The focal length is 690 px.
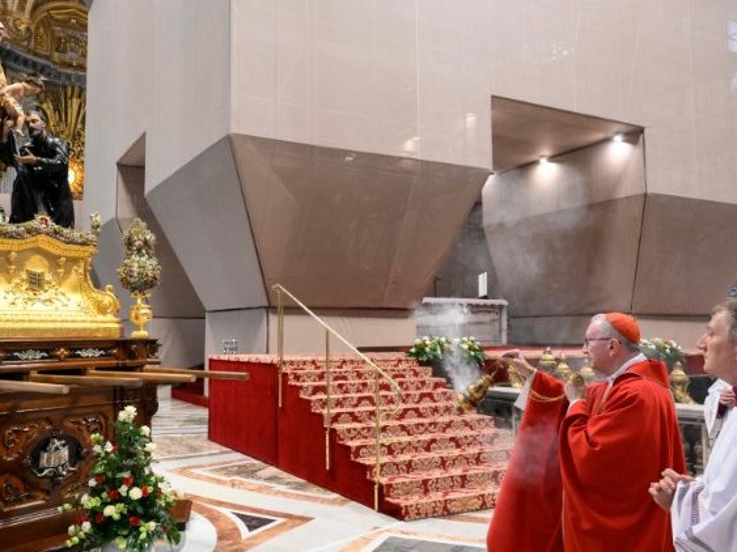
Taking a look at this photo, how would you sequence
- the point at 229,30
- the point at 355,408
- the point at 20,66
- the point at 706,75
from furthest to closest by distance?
the point at 20,66
the point at 706,75
the point at 229,30
the point at 355,408

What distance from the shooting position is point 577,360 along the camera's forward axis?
10.5 m

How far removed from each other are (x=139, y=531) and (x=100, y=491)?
35 centimetres

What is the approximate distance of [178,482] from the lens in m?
6.95

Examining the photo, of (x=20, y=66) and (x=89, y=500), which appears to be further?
(x=20, y=66)

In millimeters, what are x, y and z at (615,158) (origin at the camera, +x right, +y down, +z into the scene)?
(4497, -2136, 12949)

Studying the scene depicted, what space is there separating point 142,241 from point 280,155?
412 cm

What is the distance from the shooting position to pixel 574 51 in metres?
11.8

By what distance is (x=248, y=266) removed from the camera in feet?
32.1

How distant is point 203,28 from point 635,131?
7739 mm

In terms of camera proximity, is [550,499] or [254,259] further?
[254,259]

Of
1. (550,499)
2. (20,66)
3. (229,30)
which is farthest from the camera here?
(20,66)

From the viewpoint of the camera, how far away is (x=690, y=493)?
2260 mm

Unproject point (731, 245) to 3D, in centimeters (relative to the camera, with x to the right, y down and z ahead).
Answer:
(706, -60, 1399)

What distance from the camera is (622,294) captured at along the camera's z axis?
532 inches

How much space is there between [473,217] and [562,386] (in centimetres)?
1650

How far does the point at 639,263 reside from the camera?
13255 millimetres

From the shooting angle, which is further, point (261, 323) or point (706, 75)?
point (706, 75)

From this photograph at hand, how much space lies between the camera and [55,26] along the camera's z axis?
927 inches

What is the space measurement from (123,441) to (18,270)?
1503 millimetres

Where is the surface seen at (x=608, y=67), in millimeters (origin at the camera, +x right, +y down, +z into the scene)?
(4099, -3584, 12181)

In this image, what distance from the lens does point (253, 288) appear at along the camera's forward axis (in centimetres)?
998

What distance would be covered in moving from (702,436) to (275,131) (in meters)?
5.92
